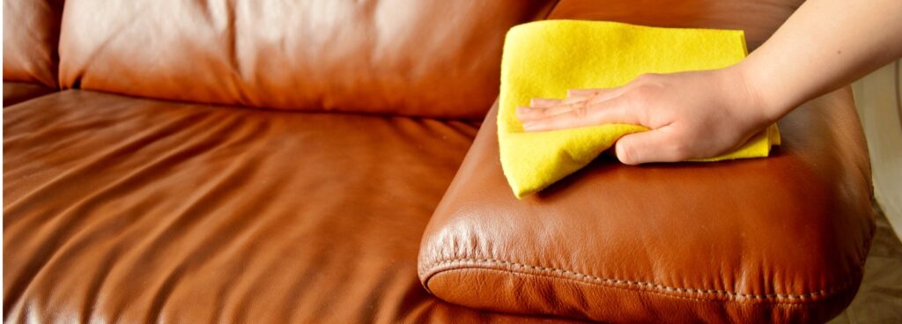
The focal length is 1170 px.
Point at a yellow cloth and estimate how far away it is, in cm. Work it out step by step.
Location: (595, 67)
Edge pixels: (498, 118), (744, 40)
Size in pixels = sqrt((744 - 498)**2 + (118 - 40)**2) = 258 px
Actual size ~ 17.0 cm
Distance from the camera = focal length * actual size / size in pixels = 1170 * 17.0 / 258 = 77.1 cm
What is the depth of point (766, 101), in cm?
66.5
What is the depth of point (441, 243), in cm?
69.2
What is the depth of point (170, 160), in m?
0.924
